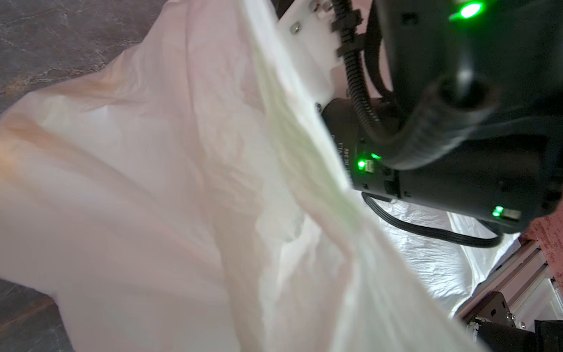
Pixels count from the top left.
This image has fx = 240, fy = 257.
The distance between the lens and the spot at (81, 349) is 17.5 centimeters.
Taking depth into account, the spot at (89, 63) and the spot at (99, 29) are 4.0 centimeters apart.
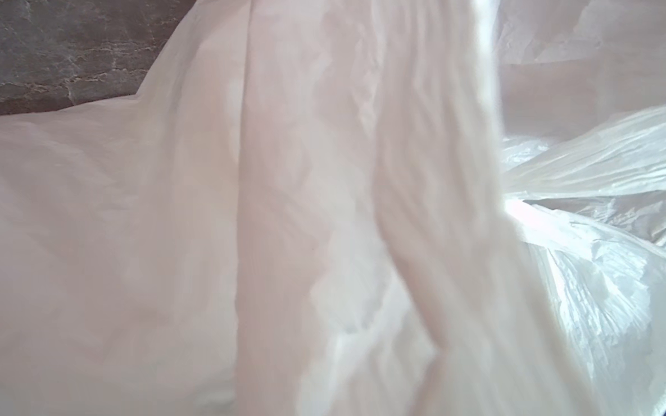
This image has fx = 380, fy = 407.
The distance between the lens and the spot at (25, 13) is 22.5 centimeters.
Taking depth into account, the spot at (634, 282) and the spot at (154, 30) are 30.9 centimeters apart.
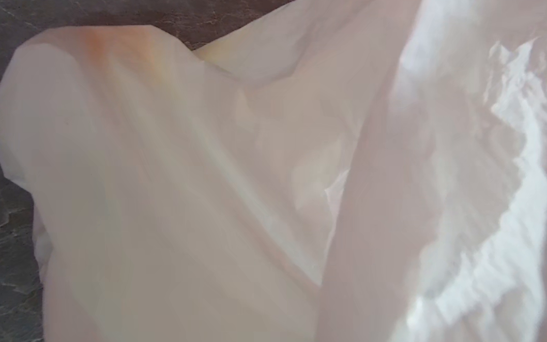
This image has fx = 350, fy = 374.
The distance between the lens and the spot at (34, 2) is 25.1 centimeters.
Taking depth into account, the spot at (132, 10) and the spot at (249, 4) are 8.9 centimeters apart.
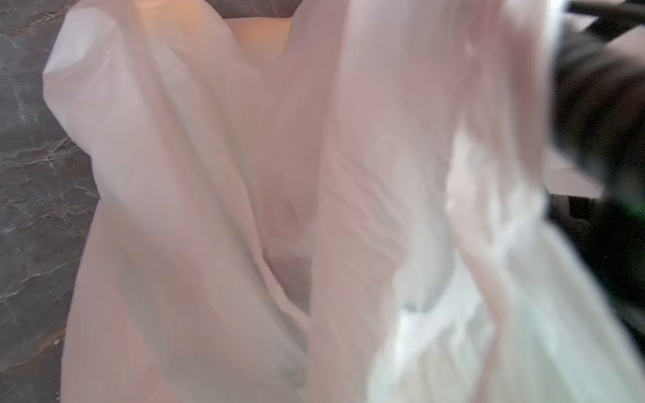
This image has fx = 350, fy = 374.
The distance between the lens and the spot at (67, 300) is 19.6 centimeters.
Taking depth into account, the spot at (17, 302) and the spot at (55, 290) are 1.6 centimeters apart.
